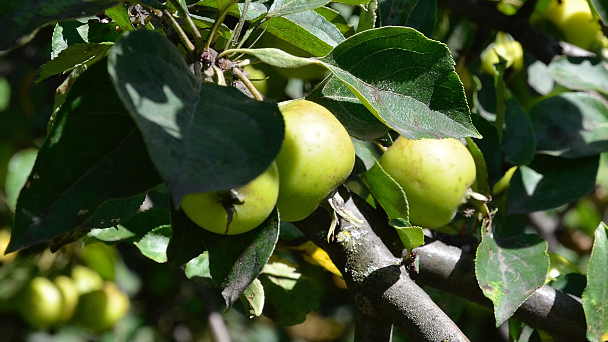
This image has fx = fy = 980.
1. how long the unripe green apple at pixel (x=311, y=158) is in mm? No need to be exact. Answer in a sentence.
The estimated length of the unripe green apple at pixel (x=311, y=158) is 48 millimeters.
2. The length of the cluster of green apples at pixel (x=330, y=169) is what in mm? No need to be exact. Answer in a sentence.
In real life, the cluster of green apples at pixel (x=330, y=169) is about 122 millimeters long.
